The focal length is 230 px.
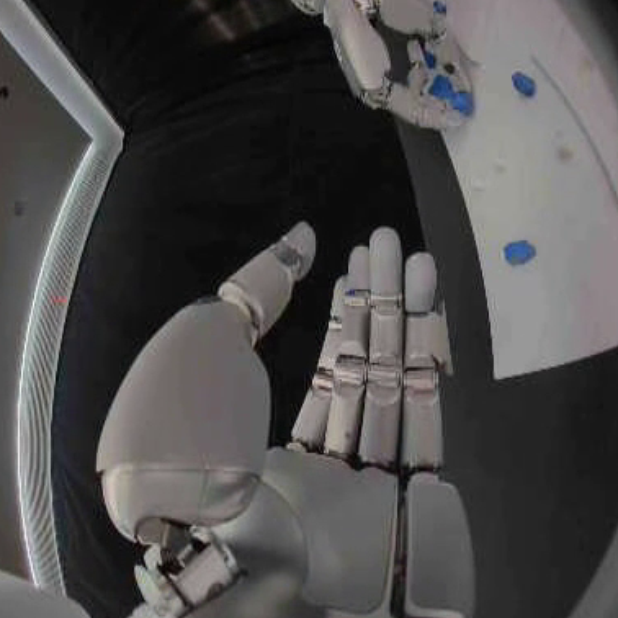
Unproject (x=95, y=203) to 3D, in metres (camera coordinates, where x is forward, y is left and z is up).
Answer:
(0.936, 1.325, 0.569)

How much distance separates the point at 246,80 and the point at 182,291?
4.148 feet

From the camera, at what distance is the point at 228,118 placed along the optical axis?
105.2 centimetres

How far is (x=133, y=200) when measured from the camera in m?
0.939

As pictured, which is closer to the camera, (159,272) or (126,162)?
(159,272)

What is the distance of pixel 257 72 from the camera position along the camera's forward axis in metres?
1.189

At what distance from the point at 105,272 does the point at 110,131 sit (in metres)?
0.992

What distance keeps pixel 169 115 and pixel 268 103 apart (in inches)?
32.14

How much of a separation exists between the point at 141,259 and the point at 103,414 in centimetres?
56.5

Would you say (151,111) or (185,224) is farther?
(151,111)

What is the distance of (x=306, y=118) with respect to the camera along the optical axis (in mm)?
967

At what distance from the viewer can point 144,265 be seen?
78.9 cm

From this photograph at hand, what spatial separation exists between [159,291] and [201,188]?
432 mm

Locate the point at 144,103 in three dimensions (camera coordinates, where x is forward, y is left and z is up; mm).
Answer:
(1091, 1155, 1251)

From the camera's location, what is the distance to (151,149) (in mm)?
1077

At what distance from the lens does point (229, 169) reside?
913 mm

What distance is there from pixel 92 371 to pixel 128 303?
305mm

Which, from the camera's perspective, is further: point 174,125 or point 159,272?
point 174,125

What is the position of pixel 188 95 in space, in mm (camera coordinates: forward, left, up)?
(1164, 803, 1239)

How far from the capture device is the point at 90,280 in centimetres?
79.2

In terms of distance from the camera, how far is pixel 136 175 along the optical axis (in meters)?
1.011
